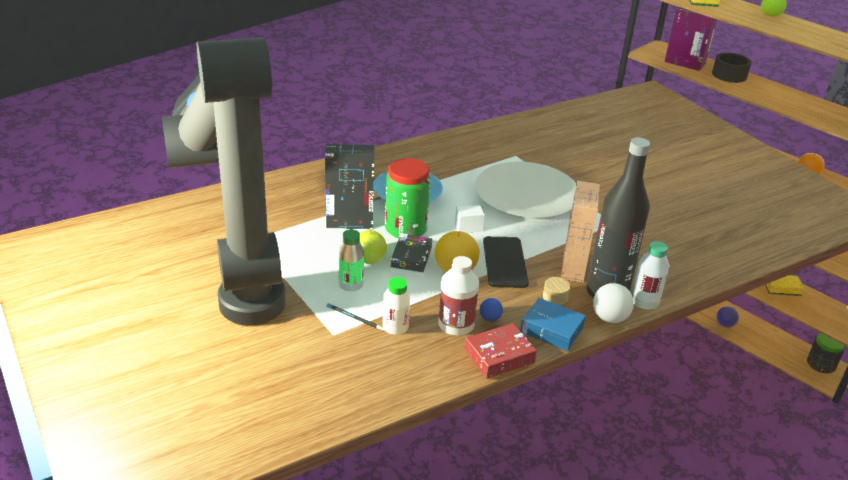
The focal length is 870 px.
Tell which is farther away: the block located at x=469, y=219 or the spot at pixel x=38, y=40.
(A) the spot at pixel x=38, y=40
(B) the block located at x=469, y=219

(A)

whats closer to the camera the spot at pixel x=380, y=194 or the bottle located at x=458, y=298
(A) the bottle located at x=458, y=298
(B) the spot at pixel x=380, y=194

(A)

How far away does the phone located at x=505, y=262 sit from the point where this was shot?
(A) 579 cm
(B) 1103 cm
(C) 304 cm
(D) 160 cm

(D)

What's the depth to the spot at pixel x=416, y=233?
(A) 617 cm
(B) 164 cm
(C) 318 cm

(B)

